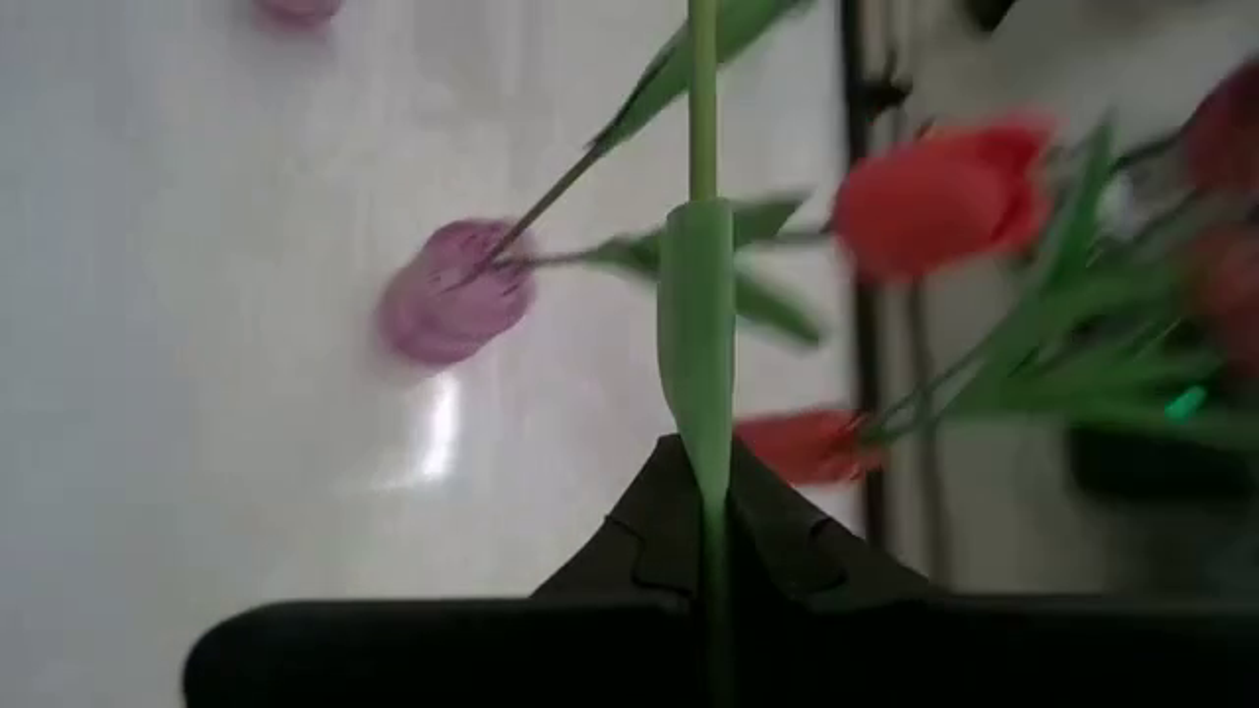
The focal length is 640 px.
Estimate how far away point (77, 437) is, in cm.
29.5
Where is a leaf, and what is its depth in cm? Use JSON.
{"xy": [697, 246], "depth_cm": 9.5}
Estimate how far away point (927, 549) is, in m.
1.859
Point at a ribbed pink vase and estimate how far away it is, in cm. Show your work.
Pixel: (443, 313)
Edges: (422, 248), (489, 339)
Apparent size = sqrt((489 - 422)^2 + (339 - 248)^2) = 113 px
Real size: about 6.0 cm
Depth = focal length * real size / apparent size = 640 * 6.0 / 113 = 34.0 cm
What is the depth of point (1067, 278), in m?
0.266
